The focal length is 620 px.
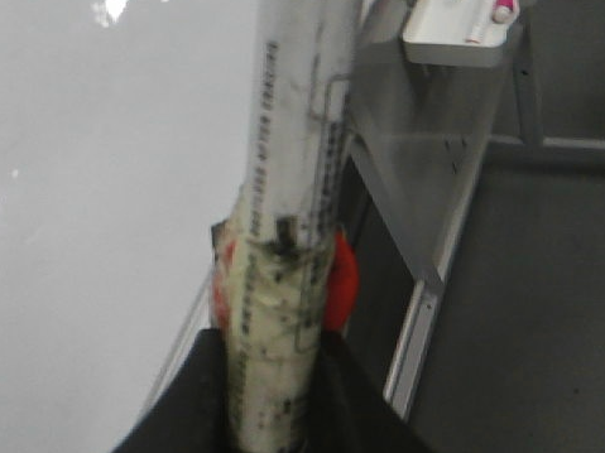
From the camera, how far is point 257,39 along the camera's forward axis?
88mm

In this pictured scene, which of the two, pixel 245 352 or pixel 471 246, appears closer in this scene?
pixel 245 352

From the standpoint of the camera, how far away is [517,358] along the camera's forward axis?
1.036 metres

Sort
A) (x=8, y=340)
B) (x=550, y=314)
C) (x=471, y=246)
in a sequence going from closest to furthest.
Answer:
(x=8, y=340)
(x=550, y=314)
(x=471, y=246)

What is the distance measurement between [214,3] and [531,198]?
96.5 centimetres

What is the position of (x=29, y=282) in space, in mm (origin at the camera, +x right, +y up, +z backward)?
(-114, -23, -258)

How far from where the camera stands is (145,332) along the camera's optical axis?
282mm

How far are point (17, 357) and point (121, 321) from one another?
0.045 metres

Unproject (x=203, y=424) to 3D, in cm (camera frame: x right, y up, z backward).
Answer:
(-1.3, -2.6, -8.1)

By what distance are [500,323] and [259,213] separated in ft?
3.434

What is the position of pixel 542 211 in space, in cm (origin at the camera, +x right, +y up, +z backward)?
(43.0, 2.8, -115.0)

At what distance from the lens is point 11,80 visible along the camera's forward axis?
0.869 ft

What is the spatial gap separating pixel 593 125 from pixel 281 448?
1257 millimetres

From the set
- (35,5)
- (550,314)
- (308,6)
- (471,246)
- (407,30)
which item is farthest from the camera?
(471,246)

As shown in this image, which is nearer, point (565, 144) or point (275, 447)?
point (275, 447)

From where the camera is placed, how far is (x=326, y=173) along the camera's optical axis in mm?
91

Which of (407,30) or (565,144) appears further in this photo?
(565,144)

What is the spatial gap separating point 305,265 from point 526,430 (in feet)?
3.253

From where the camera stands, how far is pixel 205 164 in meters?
0.310

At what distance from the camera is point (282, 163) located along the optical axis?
8.9cm

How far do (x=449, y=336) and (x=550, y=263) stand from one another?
0.214 m

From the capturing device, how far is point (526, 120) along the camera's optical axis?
111.2cm

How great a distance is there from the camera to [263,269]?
9.6 centimetres
